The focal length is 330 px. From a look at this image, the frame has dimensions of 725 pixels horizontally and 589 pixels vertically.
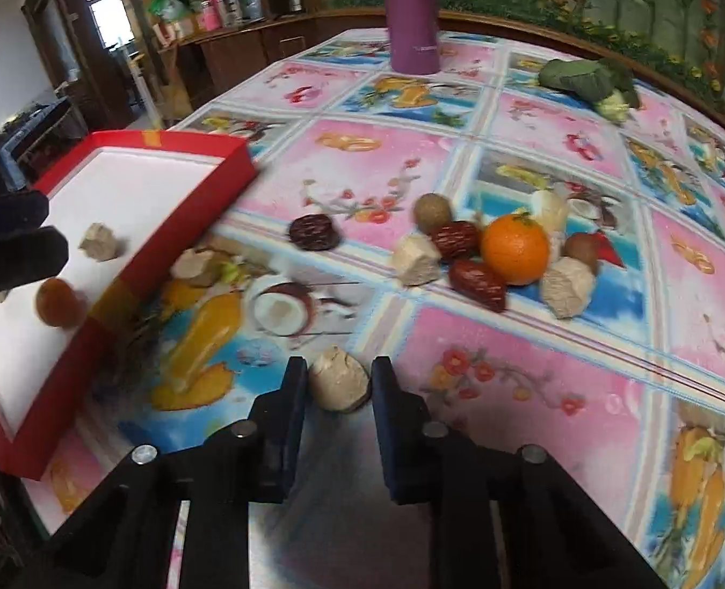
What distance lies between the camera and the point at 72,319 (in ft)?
0.481

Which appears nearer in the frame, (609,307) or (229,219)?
(609,307)

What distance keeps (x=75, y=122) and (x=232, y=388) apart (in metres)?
4.066

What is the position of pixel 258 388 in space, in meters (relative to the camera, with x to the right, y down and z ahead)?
(-0.044, 0.040, 0.131)

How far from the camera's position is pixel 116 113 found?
93.38 inches

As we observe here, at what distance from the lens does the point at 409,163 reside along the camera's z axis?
215 mm

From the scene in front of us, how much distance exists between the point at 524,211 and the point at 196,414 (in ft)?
0.681

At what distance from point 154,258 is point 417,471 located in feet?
0.550

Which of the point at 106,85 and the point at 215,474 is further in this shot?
the point at 106,85

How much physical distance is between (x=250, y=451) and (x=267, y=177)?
0.647 feet

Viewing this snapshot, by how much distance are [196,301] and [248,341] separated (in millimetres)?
43

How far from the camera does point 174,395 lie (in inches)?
5.08

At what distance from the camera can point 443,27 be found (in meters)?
0.869

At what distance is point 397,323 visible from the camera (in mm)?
145

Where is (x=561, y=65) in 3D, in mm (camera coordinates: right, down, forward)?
(254, -276, 279)

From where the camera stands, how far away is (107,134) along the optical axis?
24.8 cm

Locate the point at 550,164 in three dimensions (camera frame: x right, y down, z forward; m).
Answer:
(0.145, -0.096, 0.208)

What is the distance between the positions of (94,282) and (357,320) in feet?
0.572

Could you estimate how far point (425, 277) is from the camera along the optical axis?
15.1cm

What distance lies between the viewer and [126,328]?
0.496ft

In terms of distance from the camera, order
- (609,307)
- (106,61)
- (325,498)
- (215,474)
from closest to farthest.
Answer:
(215,474) → (325,498) → (609,307) → (106,61)

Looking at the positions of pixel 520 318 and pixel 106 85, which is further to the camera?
pixel 106 85

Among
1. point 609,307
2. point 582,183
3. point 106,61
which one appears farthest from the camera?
point 106,61
